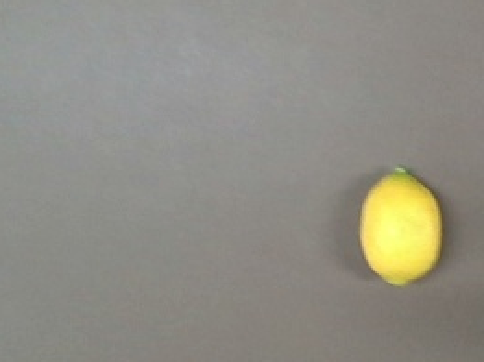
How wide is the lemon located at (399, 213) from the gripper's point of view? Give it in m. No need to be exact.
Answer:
0.06 metres.
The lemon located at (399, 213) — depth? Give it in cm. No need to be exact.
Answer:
55 centimetres.
